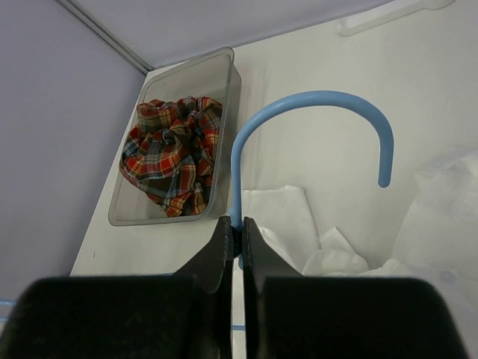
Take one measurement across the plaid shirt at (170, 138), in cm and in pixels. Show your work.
Actual size: about 24.1 cm
Edges: (160, 204), (177, 102)
Size in the image = sqrt((177 - 160)^2 + (204 - 102)^2) = 103 px
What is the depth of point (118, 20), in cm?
84.6
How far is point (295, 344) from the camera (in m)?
0.030
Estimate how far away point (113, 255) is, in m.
0.753
